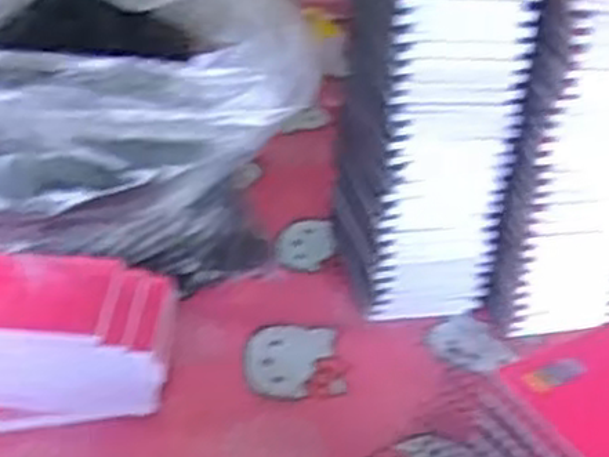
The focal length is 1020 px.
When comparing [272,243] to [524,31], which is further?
[272,243]

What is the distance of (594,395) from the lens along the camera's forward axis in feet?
1.450

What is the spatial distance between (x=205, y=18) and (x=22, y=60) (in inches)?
5.47

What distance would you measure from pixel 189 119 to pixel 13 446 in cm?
24.3

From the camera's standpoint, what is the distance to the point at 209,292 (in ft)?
2.578

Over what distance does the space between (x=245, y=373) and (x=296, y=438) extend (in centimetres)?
6.7

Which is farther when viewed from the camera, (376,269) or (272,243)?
(272,243)

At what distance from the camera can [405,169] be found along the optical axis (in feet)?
2.338

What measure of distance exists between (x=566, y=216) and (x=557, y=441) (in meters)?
0.326

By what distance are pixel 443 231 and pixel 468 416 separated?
0.307 metres

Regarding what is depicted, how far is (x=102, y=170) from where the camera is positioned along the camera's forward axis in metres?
0.718

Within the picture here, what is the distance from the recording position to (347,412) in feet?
2.309

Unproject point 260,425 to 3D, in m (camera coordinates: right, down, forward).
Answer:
(-0.029, 0.132, 0.684)

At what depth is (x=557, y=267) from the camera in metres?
0.751

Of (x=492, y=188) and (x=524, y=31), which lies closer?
(x=524, y=31)

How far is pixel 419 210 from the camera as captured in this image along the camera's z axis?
0.741 meters

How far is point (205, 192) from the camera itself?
0.781m

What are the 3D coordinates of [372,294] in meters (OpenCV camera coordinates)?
(0.052, 0.051, 0.781)

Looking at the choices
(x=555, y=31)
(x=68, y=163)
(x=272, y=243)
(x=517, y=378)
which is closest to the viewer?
(x=517, y=378)

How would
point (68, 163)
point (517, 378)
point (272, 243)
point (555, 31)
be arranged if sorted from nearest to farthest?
point (517, 378)
point (555, 31)
point (68, 163)
point (272, 243)

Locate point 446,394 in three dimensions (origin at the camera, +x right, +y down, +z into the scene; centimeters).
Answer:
(6.8, 7.9, 48.3)

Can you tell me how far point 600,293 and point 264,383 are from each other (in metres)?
0.274

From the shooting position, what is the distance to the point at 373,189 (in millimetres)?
739
